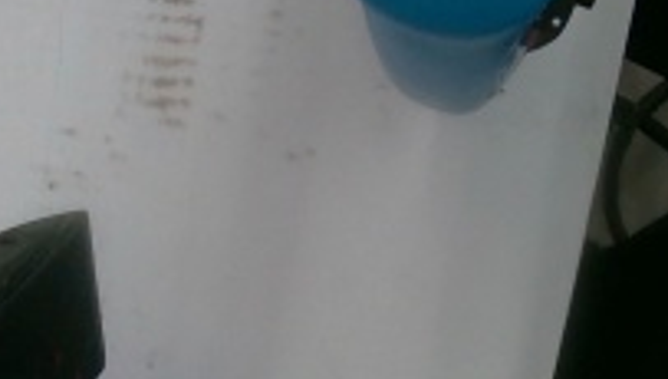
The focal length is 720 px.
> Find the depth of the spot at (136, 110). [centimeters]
39.5 cm
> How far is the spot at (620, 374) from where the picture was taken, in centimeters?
50.7 cm
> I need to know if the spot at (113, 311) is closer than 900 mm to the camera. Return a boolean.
true
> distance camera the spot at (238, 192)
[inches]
15.6 in
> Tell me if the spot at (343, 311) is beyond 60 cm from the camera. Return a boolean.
false
